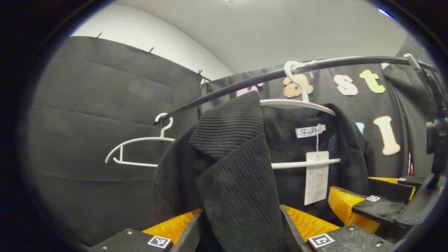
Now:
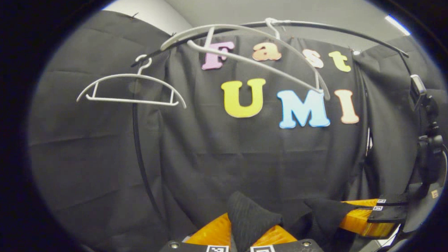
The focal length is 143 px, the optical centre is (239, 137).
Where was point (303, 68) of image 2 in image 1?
[337, 99]
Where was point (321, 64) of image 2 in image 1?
[355, 90]
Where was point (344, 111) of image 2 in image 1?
[385, 141]
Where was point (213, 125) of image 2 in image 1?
hidden
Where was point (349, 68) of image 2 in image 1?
[382, 88]
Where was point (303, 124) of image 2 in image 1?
hidden
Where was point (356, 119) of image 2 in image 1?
[397, 148]
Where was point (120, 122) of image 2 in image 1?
[156, 168]
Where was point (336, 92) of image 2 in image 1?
[375, 121]
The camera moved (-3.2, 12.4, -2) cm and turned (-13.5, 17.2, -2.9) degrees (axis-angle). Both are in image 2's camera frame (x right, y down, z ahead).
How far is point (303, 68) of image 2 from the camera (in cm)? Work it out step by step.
Match in image 1: (337, 99)
Lens distortion: too large to triangulate
Depth by eye ~ 92.0 cm
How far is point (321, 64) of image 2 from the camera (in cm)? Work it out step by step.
Match in image 1: (355, 90)
Lens distortion: too large to triangulate
Depth by eye ~ 87.3 cm
